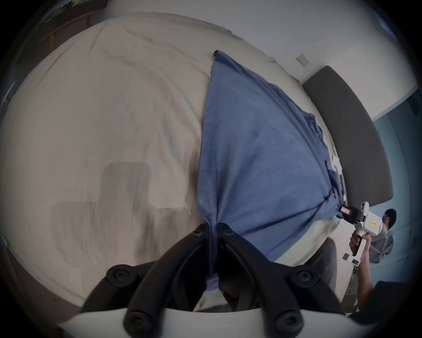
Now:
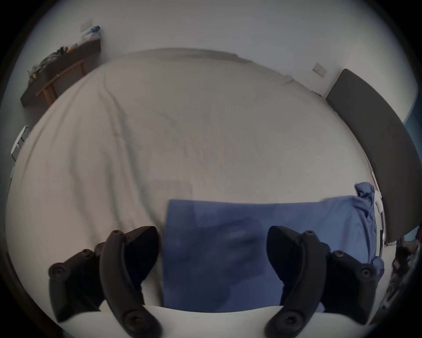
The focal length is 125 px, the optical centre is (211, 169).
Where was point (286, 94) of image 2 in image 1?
[261, 65]
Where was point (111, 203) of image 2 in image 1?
[170, 65]
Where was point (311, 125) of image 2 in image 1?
[274, 83]
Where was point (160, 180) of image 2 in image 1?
[193, 65]
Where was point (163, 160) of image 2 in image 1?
[193, 61]
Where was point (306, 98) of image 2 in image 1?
[279, 74]
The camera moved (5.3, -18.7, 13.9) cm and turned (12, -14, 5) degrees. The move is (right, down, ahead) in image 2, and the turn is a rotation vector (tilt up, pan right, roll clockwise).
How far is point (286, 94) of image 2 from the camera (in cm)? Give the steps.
Same point in image 1: (261, 65)
Lens distortion: too large to triangulate
Depth ≈ 37.3 cm
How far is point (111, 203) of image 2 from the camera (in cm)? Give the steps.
Same point in image 1: (170, 65)
Lens distortion: too large to triangulate
Depth ≈ 9.5 cm
